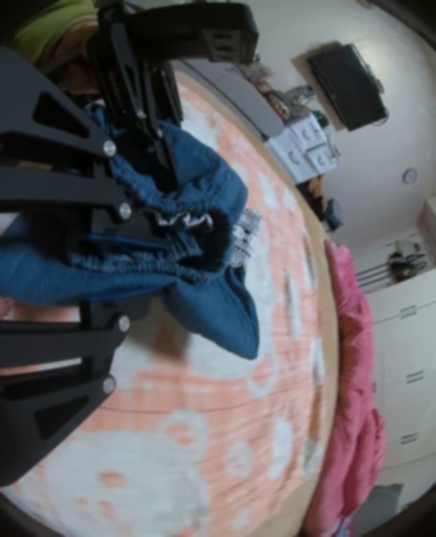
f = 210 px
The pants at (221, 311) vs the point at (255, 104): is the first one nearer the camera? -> Yes
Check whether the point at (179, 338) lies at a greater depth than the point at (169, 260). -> Yes
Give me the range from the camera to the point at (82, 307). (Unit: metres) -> Close to 0.063 m.
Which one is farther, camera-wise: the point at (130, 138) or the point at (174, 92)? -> The point at (174, 92) is the more distant one.
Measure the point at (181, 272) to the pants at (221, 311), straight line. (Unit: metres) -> Close to 0.043 m.
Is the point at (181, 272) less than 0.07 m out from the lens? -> No
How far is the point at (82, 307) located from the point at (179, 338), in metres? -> Close to 0.163 m.
